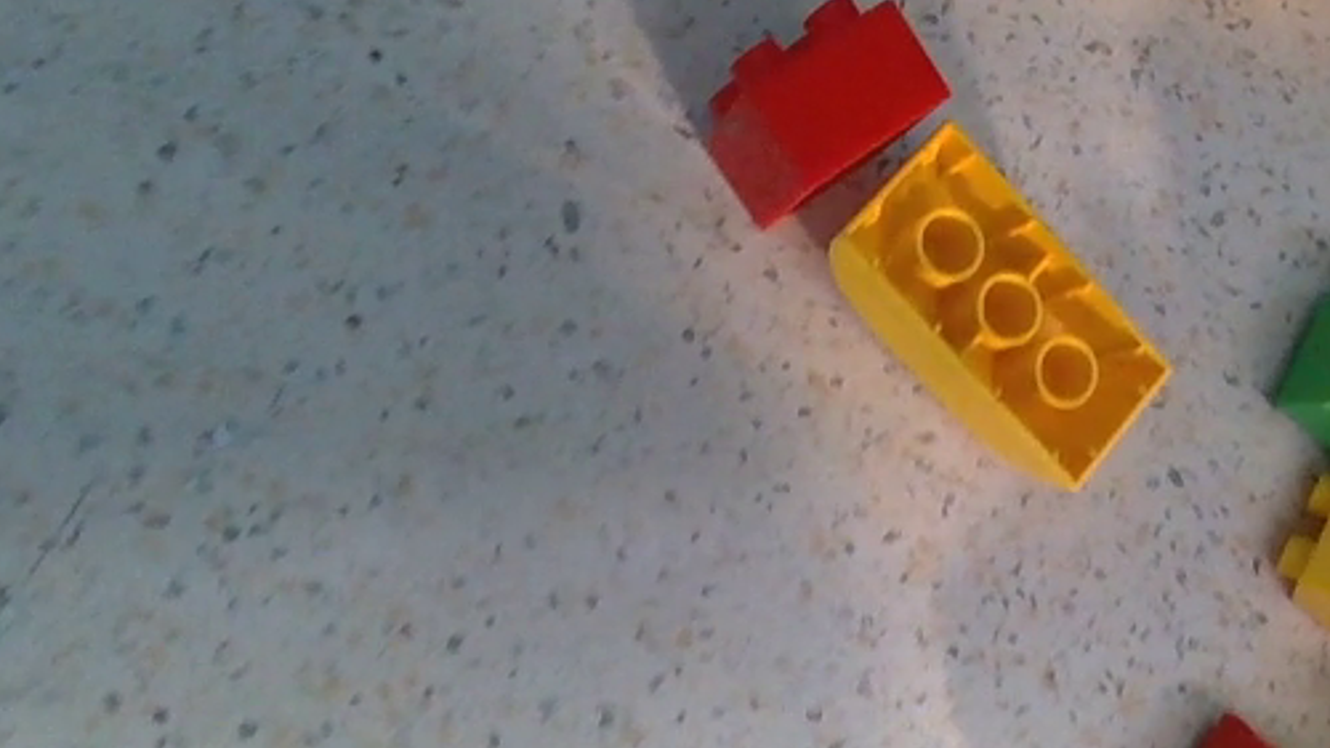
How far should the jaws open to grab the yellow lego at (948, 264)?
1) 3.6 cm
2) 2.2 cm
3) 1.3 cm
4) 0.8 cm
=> 1
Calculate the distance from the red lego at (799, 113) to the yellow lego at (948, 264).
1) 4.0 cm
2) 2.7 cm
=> 1
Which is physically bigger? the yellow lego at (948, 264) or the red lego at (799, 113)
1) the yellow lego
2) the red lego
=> 1
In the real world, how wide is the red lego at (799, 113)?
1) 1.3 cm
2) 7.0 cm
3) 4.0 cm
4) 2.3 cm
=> 4
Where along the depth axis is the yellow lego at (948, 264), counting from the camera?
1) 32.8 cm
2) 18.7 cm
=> 2
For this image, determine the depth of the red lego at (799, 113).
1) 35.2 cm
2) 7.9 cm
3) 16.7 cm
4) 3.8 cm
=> 3
